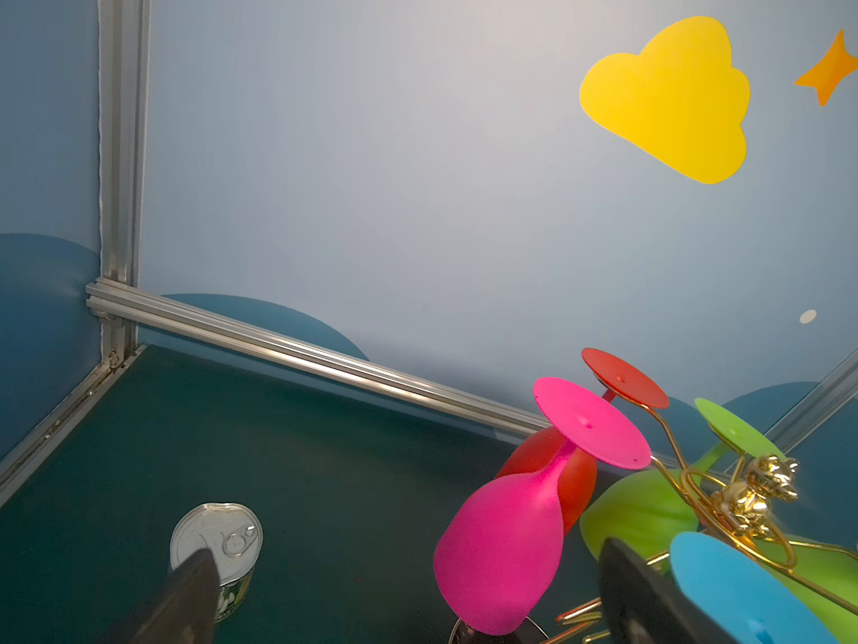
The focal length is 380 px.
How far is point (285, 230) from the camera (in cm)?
50.0
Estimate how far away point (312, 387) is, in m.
0.598
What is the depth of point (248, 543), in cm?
32.5
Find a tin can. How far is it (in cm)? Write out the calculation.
Pixel: (220, 528)
Opposite edges: (188, 513), (248, 583)
Span in pixels = √((248 − 188)² + (583 − 513)²) = 92 px
Physical span ≈ 7.6 cm
Depth = focal length × physical span / span in pixels = 380 × 7.6 / 92 = 31.4 cm
